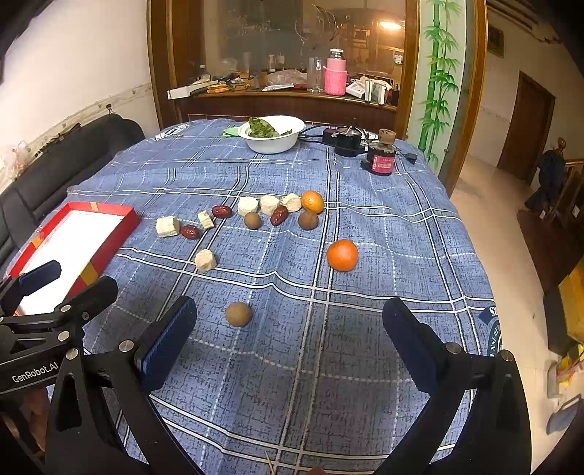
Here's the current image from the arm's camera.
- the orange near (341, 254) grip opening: 0.03m.
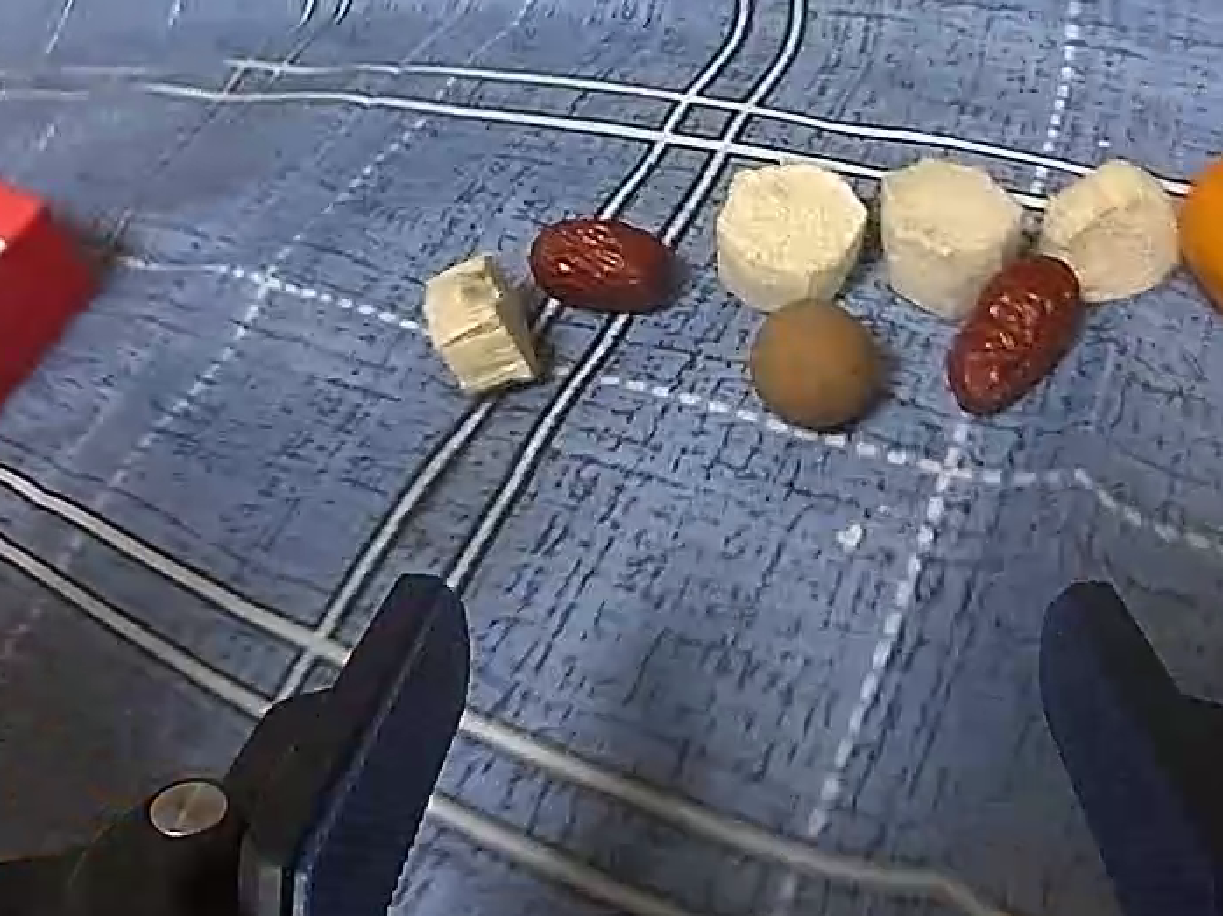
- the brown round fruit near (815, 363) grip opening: 0.02m.
